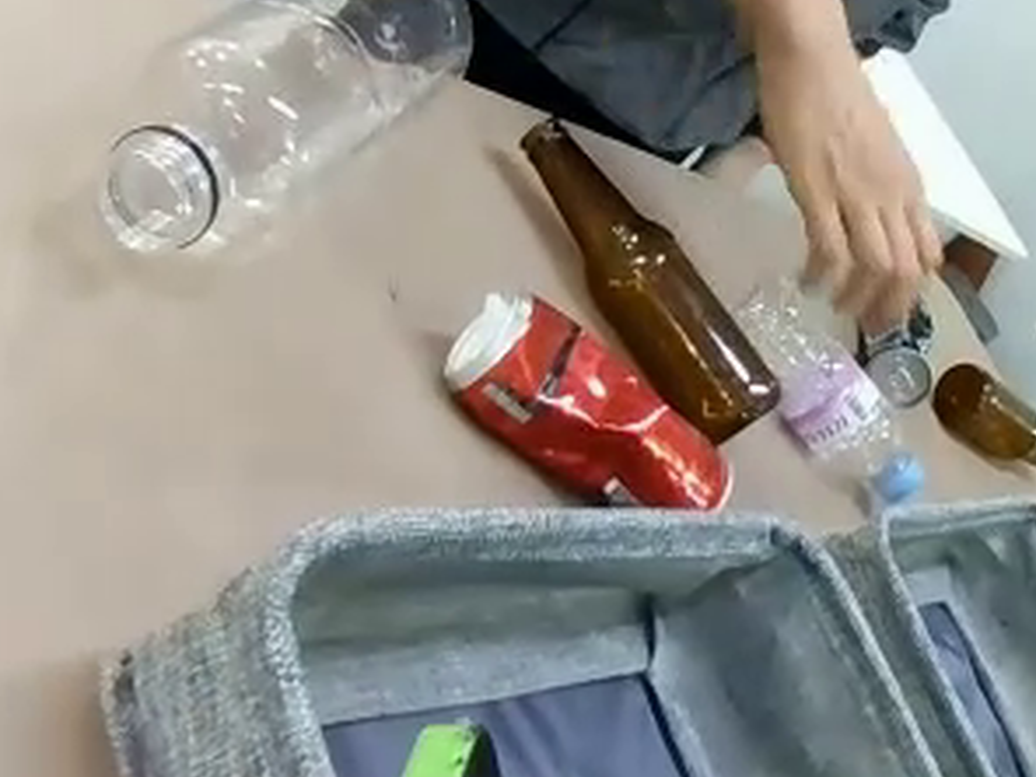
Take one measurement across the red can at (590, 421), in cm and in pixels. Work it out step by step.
Real size: about 5.6 cm
Edges: (551, 473), (631, 367)
Apparent size = sqrt((631 - 551)^2 + (473 - 367)^2) = 133 px
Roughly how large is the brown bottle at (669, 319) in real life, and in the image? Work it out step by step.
Real size: about 19.7 cm
Edges: (529, 130), (748, 426)
Apparent size = sqrt((748 - 529)^2 + (426 - 130)^2) = 368 px
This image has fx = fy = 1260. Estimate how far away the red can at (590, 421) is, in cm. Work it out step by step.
Distance = focal length * real size / apparent size = 1260 * 5.6 / 133 = 53.1 cm
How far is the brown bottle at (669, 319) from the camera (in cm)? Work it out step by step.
Distance = focal length * real size / apparent size = 1260 * 19.7 / 368 = 67.5 cm
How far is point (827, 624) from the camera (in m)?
0.491
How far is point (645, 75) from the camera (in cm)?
81.1
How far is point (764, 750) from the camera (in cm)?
49.7
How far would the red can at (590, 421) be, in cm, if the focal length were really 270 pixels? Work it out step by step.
Distance = focal length * real size / apparent size = 270 * 5.6 / 133 = 11.4 cm
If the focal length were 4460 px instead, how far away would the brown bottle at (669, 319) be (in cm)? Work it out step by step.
Distance = focal length * real size / apparent size = 4460 * 19.7 / 368 = 238.8 cm
